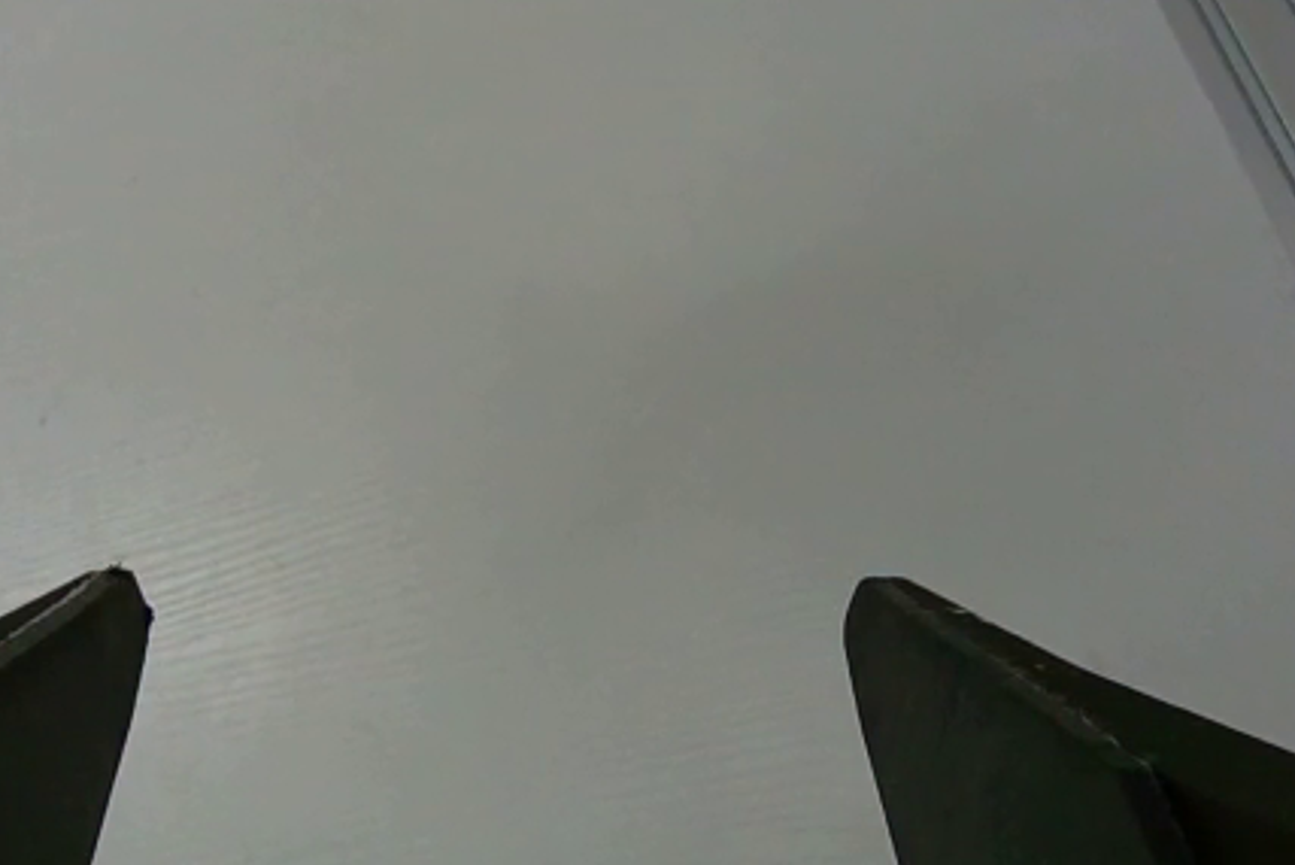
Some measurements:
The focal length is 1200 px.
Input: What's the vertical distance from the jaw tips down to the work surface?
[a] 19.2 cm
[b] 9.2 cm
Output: a
